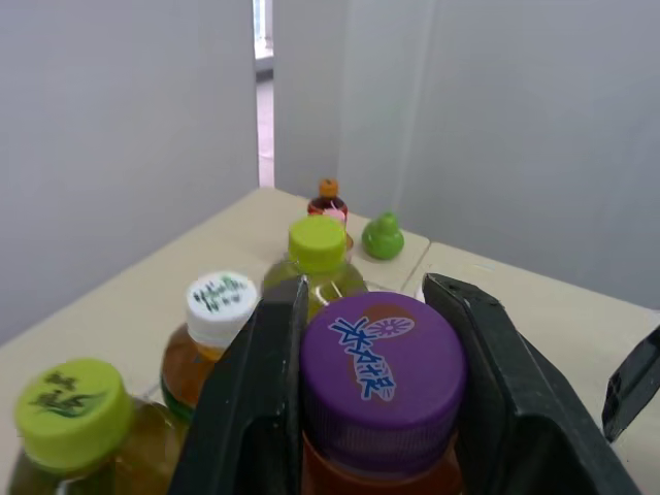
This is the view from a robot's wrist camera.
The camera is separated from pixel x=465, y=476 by 69 millimetres.
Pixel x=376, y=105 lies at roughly 895 millimetres from the camera.
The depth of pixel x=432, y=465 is 69 millimetres.
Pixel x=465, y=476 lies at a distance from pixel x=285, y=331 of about 40 millimetres.
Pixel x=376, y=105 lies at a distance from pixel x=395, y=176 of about 171 millimetres.
